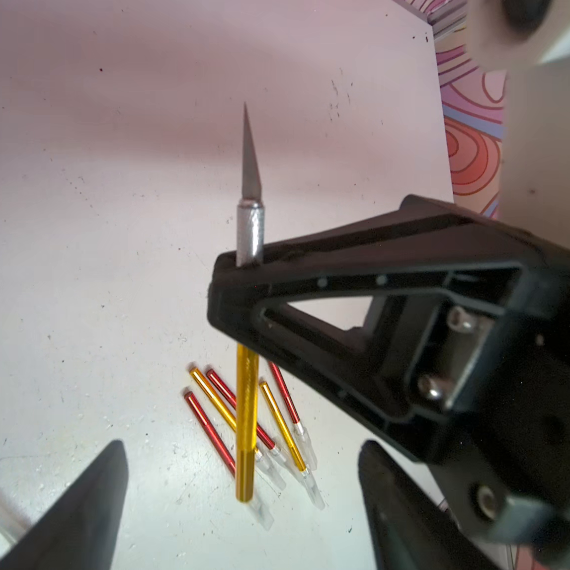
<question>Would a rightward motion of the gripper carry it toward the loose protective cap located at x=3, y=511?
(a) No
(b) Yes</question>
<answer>a</answer>
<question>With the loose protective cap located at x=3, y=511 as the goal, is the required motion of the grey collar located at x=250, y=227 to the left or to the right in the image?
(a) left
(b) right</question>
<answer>a</answer>
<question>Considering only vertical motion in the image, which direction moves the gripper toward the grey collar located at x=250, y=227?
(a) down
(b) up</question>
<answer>b</answer>
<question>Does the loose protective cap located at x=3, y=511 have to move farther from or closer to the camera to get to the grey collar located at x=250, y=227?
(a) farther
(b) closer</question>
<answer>b</answer>
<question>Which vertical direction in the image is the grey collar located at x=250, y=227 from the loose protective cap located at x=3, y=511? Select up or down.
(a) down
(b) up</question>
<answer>b</answer>
